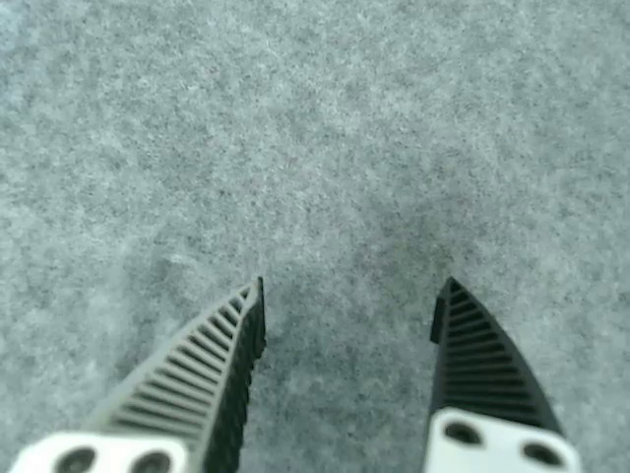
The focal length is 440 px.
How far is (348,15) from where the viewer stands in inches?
5.99

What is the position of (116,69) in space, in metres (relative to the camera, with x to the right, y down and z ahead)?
(-0.059, -0.051, 0.133)

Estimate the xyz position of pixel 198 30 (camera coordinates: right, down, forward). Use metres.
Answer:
(-0.036, -0.066, 0.139)

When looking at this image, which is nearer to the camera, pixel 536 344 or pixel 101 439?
pixel 101 439

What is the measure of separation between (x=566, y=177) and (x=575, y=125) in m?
0.021

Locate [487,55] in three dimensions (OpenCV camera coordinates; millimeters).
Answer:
(63, -67, 161)

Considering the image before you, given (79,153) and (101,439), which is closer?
(101,439)

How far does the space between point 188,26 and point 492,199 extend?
114mm

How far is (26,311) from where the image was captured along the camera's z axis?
12.0cm

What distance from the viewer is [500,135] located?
15.8 cm

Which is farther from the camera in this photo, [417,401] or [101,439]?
[417,401]

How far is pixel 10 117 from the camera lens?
0.125 metres

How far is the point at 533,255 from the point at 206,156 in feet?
0.376

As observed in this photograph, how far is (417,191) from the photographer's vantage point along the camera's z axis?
0.149m

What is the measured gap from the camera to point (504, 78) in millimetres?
161

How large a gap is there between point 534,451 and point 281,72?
0.123 metres

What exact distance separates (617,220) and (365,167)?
0.319 ft

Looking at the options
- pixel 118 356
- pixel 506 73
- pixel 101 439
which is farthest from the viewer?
pixel 506 73

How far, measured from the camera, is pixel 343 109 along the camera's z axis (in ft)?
0.482

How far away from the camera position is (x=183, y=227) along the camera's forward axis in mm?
131

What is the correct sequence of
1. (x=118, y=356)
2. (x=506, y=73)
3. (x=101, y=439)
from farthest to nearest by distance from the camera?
1. (x=506, y=73)
2. (x=118, y=356)
3. (x=101, y=439)

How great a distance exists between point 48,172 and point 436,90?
0.126 metres

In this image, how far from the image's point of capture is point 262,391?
13.1 centimetres
